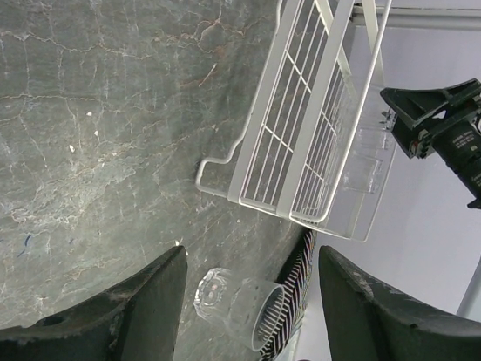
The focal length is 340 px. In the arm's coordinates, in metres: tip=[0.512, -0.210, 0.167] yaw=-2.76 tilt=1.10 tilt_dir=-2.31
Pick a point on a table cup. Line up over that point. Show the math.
Table cup: at (238, 304)
Spot straight below the gripper: (44, 181)
Gap right in the picture ≈ 0.142 m
Gap up in the picture ≈ -0.201 m
Picture right, in the arm's axes = (cos(yaw), sin(yaw)) = (cos(-2.76), sin(-2.76)) = (-0.928, -0.372)
Picture up, in the arm's axes = (-sin(yaw), cos(yaw)) = (0.372, -0.928)
Move = gap right · picture right + gap up · picture up = 0.142 · (-0.928, -0.372) + (-0.201) · (0.372, -0.928) = (-0.207, 0.134) m
New position = tip + move = (0.512, -0.210) + (-0.207, 0.134) = (0.305, -0.076) m
Distance to move = √((-0.207)² + 0.134²) = 0.247 m
Lined up already (within 0.02 m)? 0.247 ≥ 0.02, so no
